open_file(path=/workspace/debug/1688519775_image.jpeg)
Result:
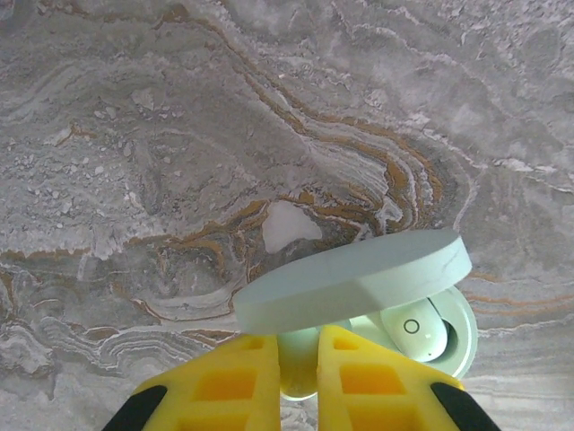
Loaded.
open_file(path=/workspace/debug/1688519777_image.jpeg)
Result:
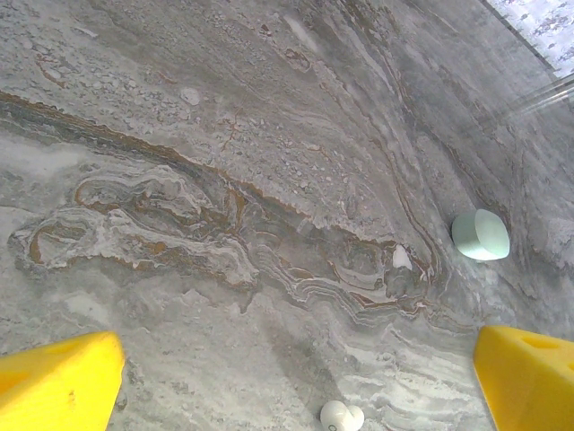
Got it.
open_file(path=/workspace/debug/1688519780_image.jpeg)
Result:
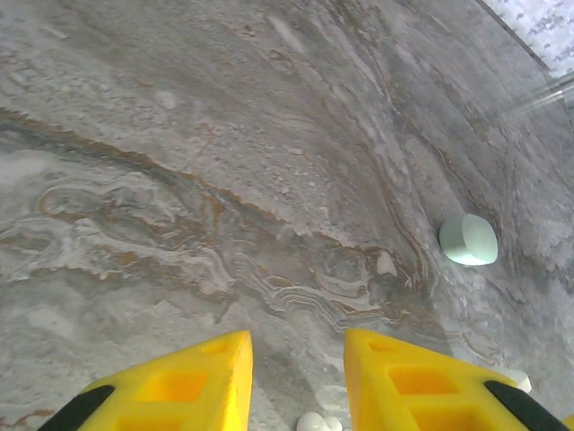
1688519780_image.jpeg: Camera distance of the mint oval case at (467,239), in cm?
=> 28.4 cm.
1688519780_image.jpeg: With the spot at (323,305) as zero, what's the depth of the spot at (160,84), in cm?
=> -2.9 cm.
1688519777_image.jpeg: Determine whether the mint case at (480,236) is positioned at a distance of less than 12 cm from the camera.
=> No.
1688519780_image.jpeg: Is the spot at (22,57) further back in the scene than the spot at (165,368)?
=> Yes.
